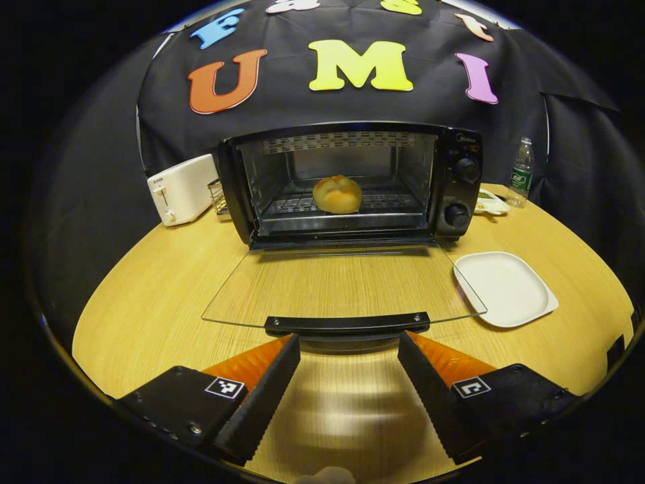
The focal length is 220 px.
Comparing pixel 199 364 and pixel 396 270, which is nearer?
pixel 199 364

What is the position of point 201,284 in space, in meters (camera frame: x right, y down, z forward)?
(-0.182, 0.068, 0.276)

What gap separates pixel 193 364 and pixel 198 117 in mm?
764

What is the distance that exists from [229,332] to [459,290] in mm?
270

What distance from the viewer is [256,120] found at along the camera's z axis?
0.536 meters

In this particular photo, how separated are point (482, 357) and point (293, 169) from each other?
1.529ft

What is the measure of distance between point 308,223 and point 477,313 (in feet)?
0.822

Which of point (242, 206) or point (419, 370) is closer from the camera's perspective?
point (419, 370)

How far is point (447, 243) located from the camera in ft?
0.937

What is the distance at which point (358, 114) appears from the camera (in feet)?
1.710

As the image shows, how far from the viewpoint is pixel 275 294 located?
0.248 meters

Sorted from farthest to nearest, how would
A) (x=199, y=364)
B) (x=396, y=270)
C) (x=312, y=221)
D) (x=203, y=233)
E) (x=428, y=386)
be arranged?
(x=203, y=233) > (x=312, y=221) > (x=396, y=270) > (x=199, y=364) > (x=428, y=386)

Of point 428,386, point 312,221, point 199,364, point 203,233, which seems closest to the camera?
point 428,386

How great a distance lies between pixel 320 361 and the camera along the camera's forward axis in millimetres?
166

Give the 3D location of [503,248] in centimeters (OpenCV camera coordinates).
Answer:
(28.6, 1.0, 25.2)

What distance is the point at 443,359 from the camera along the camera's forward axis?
8.7cm

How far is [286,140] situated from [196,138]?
0.575 meters

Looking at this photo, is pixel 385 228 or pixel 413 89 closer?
pixel 385 228

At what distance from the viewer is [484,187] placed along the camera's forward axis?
0.477 m

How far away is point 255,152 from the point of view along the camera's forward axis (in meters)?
0.261

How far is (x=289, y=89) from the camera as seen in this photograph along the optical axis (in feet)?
1.586

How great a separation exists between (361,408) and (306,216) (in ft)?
0.888

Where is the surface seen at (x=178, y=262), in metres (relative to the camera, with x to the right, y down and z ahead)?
(-0.266, 0.040, 0.326)
